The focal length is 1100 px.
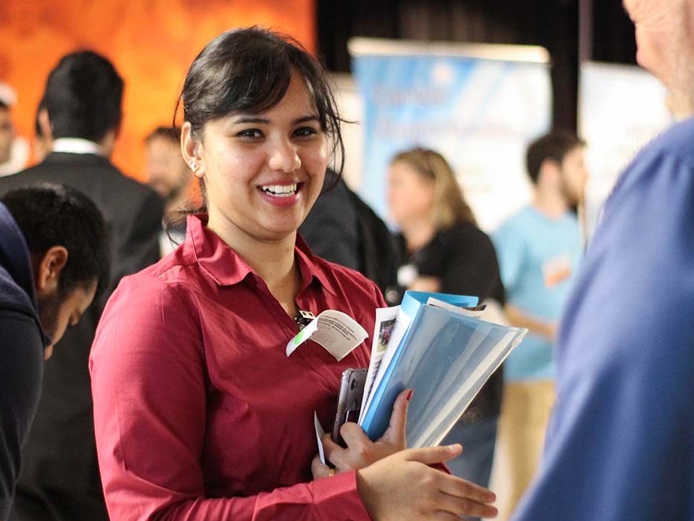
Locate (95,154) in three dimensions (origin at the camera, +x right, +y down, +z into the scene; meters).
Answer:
(-0.73, -0.31, 3.16)

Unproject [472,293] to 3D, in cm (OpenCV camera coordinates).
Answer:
(47, 12, 418)

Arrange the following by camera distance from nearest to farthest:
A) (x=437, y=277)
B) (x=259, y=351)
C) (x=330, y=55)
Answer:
(x=259, y=351) < (x=437, y=277) < (x=330, y=55)

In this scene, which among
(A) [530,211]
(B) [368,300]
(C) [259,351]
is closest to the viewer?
(C) [259,351]

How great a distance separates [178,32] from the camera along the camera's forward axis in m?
6.82

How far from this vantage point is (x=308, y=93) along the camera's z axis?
1.75 m

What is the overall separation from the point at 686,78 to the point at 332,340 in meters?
0.72

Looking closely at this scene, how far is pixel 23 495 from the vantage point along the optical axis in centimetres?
286

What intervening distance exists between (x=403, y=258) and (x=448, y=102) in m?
2.91

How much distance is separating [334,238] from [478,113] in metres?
4.92

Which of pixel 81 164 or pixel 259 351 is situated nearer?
pixel 259 351

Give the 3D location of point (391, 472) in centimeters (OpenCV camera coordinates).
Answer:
(6, 28, 145)

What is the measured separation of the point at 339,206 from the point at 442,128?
4.66 metres

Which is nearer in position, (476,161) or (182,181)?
(182,181)

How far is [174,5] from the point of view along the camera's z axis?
681cm

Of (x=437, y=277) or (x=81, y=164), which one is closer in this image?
(x=81, y=164)

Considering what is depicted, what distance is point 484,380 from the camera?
1.61 metres

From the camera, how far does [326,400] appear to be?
1597mm

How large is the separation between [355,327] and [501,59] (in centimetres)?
693

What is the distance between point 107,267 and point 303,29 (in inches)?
213

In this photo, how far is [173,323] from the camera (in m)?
1.52

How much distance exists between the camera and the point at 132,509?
1453 millimetres

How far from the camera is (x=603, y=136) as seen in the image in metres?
8.66
